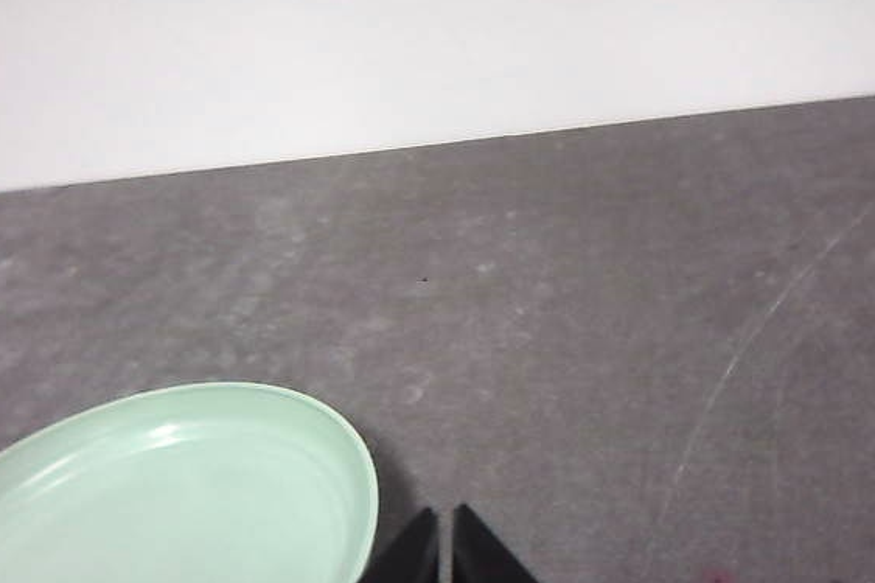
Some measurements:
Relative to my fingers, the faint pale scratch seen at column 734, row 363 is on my right.
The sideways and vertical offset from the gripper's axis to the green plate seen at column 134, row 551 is 0.13 m to the left and 0.11 m down.
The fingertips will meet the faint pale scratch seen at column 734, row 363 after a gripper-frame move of 0.14 m to the right, 0.05 m down and 0.22 m forward.
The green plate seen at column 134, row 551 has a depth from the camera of 0.29 m.
